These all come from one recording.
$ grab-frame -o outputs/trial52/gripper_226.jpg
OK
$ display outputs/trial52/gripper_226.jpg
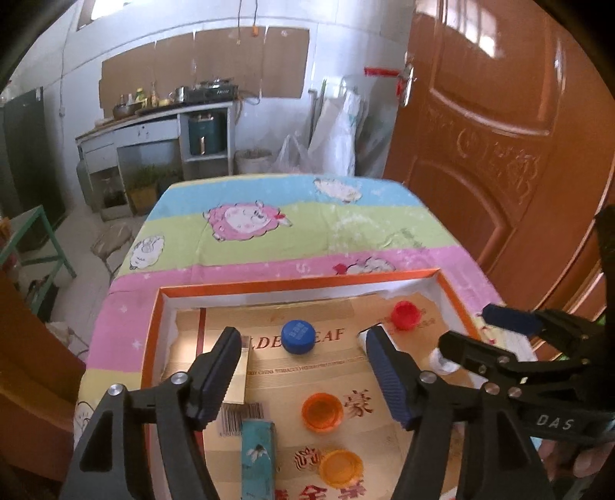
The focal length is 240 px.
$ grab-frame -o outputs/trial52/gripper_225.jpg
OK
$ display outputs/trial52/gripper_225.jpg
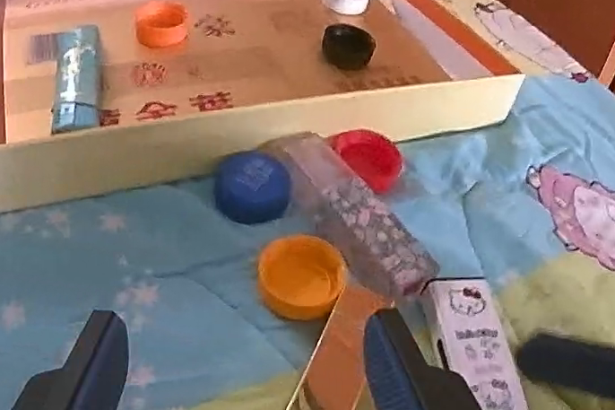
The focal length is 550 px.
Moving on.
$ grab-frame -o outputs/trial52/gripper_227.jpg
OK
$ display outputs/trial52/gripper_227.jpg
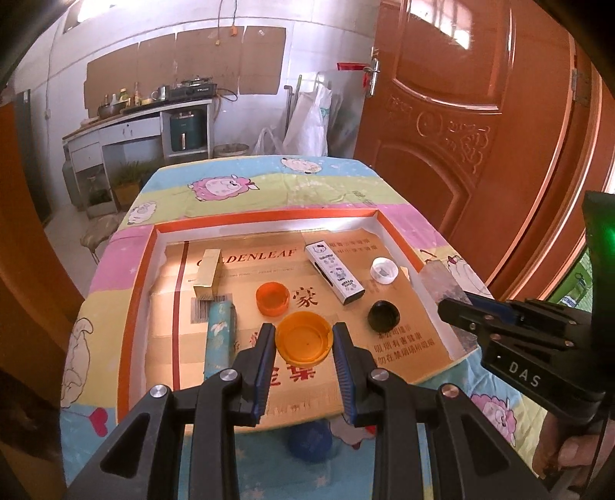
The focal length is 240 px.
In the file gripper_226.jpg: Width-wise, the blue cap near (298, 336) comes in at 30 mm.
